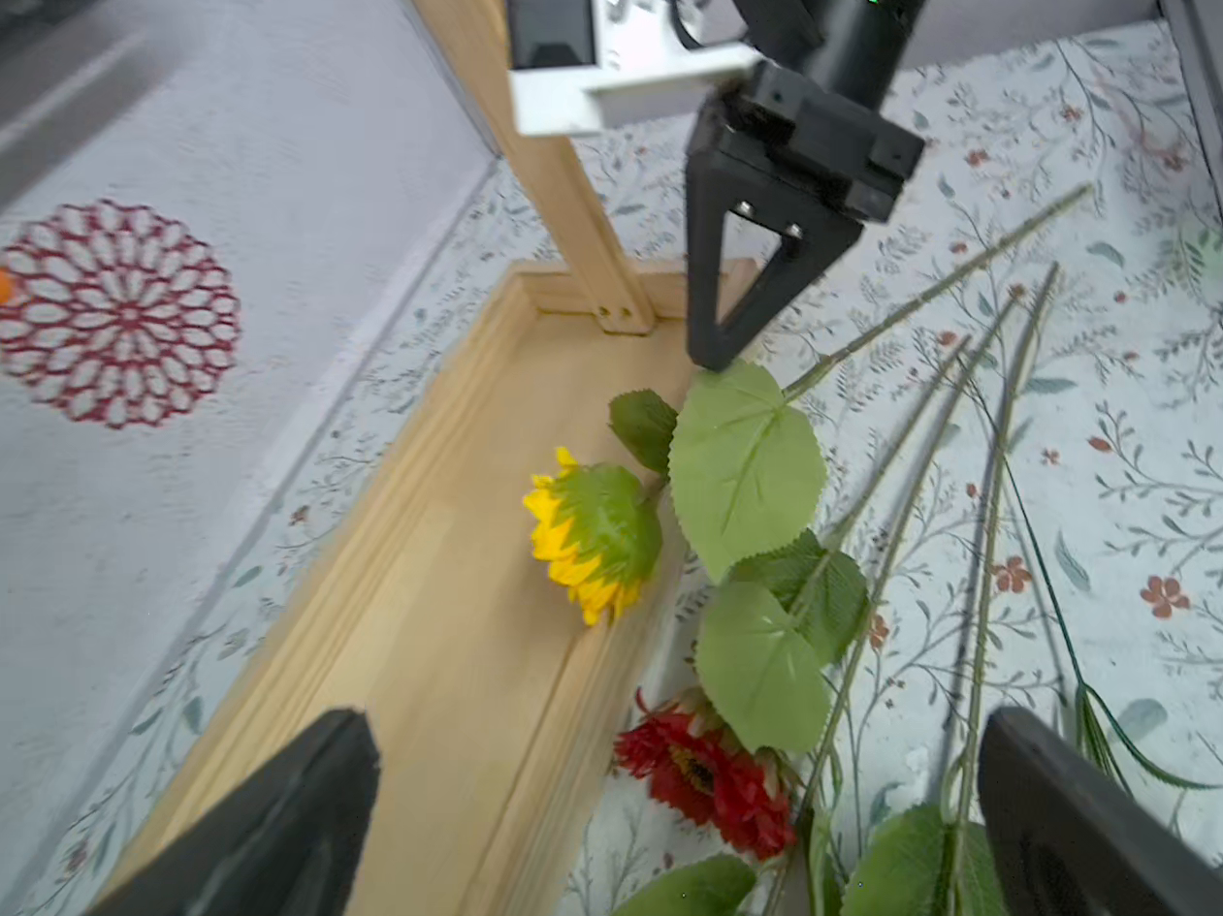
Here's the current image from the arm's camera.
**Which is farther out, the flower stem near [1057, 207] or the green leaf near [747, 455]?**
the flower stem

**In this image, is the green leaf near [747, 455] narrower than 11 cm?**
yes

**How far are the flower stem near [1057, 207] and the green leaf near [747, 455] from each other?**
354 mm

